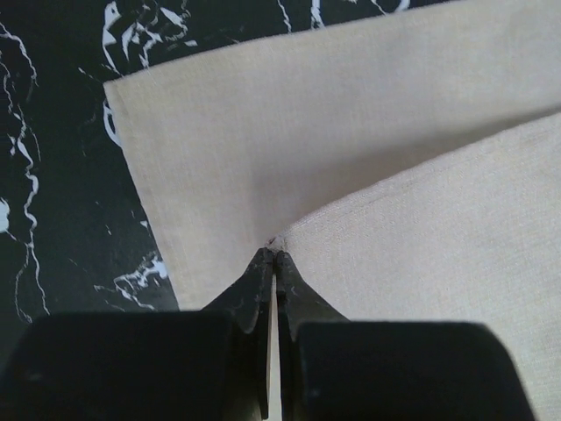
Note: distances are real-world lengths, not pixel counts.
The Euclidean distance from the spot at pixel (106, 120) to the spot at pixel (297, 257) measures fourteen centimetres.
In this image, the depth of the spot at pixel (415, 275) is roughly twenty-three centimetres.
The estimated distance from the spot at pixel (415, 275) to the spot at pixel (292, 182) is ten centimetres.
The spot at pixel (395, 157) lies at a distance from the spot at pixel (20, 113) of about twenty-two centimetres.
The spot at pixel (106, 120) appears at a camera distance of twenty centimetres.
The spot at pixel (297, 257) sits twenty-one centimetres from the camera.
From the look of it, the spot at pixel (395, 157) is twenty-one centimetres from the camera.
